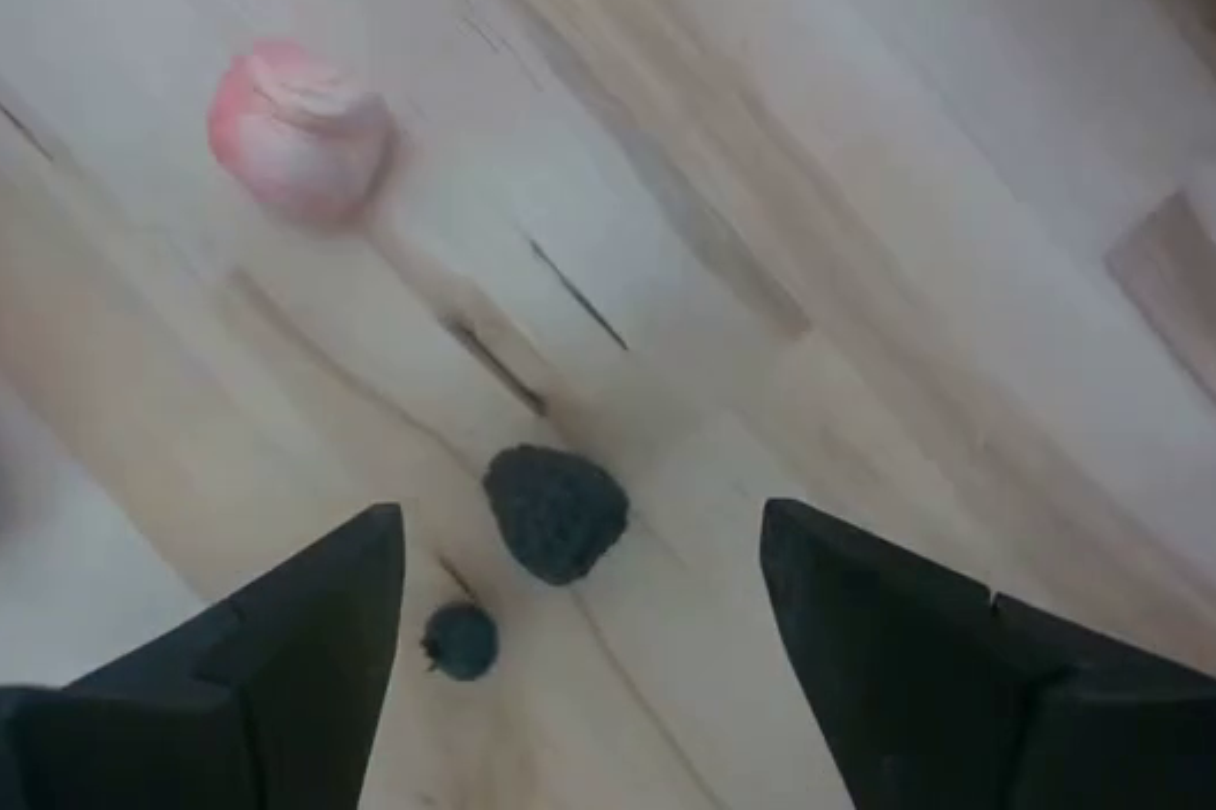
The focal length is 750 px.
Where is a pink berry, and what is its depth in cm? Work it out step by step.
Position in the image: (302, 132)
Endpoints: (259, 202), (337, 71)
Size in pixels = √((337 − 259)² + (202 − 71)²) = 152 px
Actual size ≈ 2.7 cm
Distance from the camera = focal length × actual size / size in pixels = 750 × 2.7 / 152 = 13.3 cm
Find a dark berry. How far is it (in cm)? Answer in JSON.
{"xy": [558, 516], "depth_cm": 13.4}
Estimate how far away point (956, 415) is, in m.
0.14
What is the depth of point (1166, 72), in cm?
13.8
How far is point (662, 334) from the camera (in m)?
0.15
